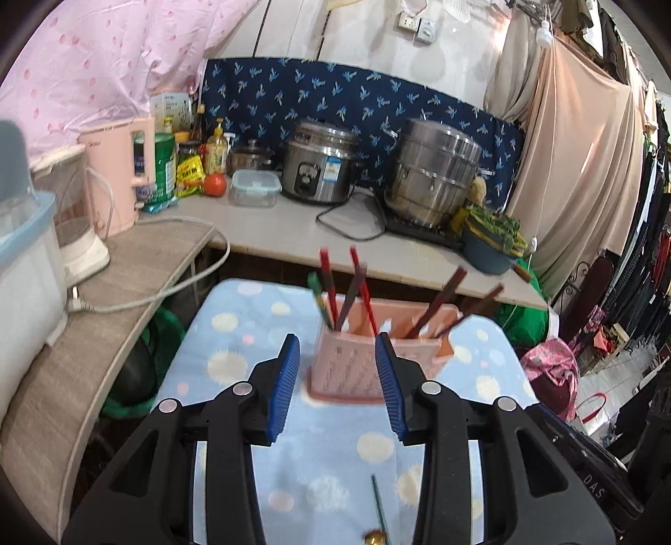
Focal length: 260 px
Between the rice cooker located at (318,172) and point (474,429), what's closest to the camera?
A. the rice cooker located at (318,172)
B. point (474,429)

B. point (474,429)

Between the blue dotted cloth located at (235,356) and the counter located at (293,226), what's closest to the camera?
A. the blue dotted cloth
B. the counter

A. the blue dotted cloth

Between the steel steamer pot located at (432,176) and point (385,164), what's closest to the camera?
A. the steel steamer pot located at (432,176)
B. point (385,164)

A. the steel steamer pot located at (432,176)

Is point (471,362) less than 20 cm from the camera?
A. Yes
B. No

B. No

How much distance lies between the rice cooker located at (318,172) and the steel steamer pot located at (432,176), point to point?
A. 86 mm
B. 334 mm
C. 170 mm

B. 334 mm

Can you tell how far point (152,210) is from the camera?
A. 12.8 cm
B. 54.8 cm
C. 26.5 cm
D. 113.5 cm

B. 54.8 cm

